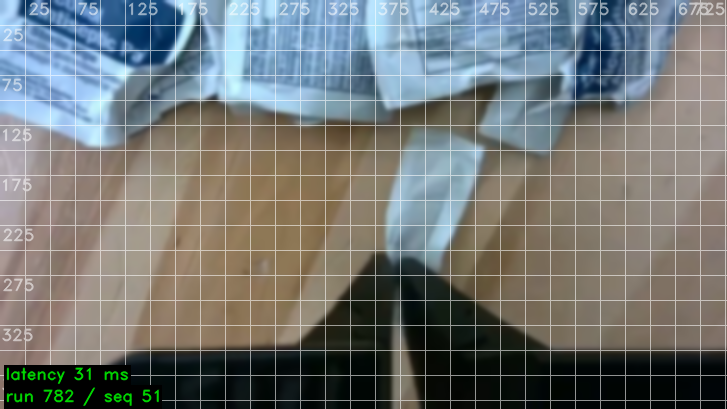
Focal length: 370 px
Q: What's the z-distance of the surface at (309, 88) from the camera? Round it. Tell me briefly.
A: Close to 0.09 m.
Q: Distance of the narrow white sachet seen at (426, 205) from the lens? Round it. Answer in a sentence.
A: The camera is 0.10 m from the narrow white sachet seen at (426, 205).
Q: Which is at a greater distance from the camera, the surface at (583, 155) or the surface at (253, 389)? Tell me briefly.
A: The surface at (583, 155), I'd say.
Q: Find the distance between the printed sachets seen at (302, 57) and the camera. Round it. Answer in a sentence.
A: I'd estimate 0.08 m.
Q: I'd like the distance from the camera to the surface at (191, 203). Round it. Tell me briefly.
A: Roughly 0.11 m from the viewpoint.
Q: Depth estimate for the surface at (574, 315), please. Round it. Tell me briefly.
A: Maybe 0.11 m.
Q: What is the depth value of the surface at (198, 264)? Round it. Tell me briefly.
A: Around 0.11 m.
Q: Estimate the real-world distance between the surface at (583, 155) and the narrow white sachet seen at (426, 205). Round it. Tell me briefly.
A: Somewhere around 0.04 m.
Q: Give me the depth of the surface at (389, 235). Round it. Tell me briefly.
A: 0.11 m or so.
